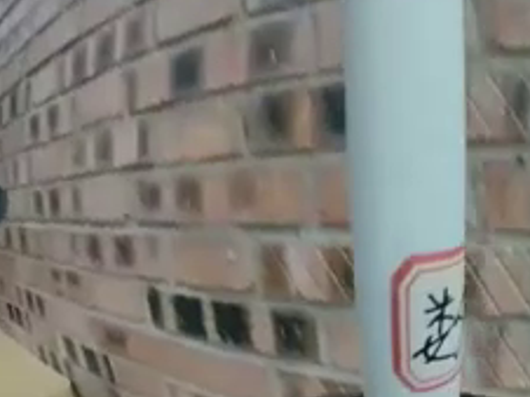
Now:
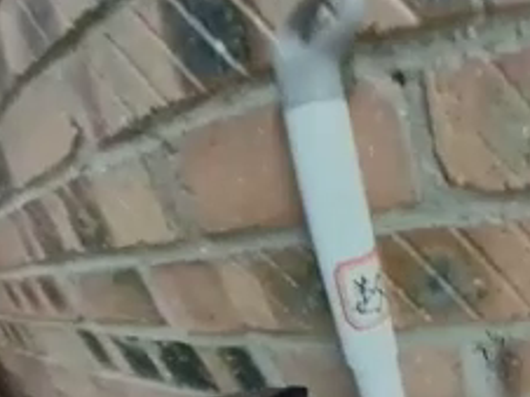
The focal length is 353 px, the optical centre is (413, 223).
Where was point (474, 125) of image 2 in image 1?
out of view
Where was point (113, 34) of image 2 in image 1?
out of view
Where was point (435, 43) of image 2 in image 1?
out of view
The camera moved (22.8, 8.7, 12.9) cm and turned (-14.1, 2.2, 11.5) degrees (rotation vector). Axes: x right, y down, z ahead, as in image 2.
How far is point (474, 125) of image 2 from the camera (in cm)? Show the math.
Same point in image 1: out of view, so can't triangulate
Estimated depth ≈ 12.0 cm
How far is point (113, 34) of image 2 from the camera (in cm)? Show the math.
Same point in image 1: out of view, so can't triangulate
Estimated depth ≈ 12.3 cm
